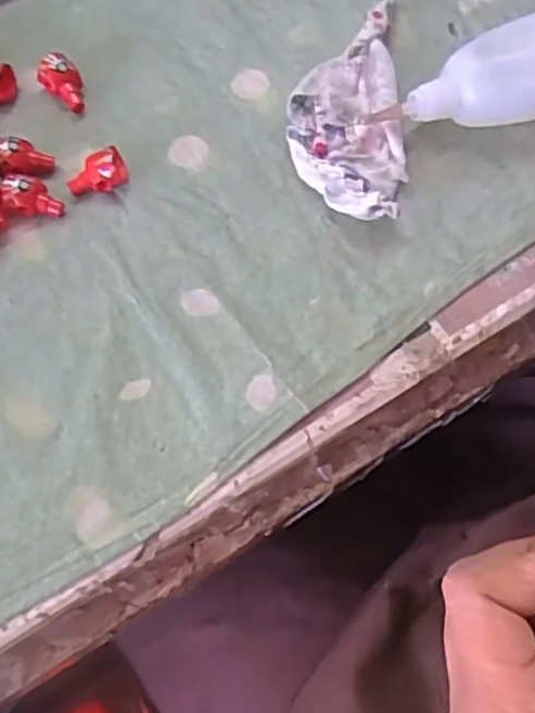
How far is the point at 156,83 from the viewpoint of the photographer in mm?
334

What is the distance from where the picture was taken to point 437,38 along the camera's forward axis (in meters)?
0.35

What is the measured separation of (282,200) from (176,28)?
4.27 inches

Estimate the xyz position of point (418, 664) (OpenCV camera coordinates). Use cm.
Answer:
(7.0, 14.2, 32.4)

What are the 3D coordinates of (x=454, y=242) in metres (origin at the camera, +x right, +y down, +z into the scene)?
(0.079, -0.048, 0.306)

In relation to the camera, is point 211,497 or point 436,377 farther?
point 436,377

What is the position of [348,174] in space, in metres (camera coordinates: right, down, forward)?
(0.034, -0.076, 0.306)

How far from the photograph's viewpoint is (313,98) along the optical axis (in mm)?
321

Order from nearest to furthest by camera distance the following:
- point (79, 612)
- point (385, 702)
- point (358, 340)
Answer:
1. point (79, 612)
2. point (358, 340)
3. point (385, 702)

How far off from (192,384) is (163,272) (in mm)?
51

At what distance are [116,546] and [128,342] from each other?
3.18 inches

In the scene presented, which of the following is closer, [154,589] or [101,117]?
[154,589]

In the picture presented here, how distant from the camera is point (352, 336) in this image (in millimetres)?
286

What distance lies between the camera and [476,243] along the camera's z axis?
30.6cm

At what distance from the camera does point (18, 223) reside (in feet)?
0.99

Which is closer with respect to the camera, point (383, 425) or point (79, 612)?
point (79, 612)

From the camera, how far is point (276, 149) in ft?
1.05

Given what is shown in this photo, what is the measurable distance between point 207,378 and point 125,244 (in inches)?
2.76

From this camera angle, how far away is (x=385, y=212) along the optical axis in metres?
0.30

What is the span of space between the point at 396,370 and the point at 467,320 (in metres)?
0.04

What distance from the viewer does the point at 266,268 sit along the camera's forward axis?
298mm

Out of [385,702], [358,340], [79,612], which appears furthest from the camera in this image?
[385,702]

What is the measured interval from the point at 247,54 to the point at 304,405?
0.18 meters
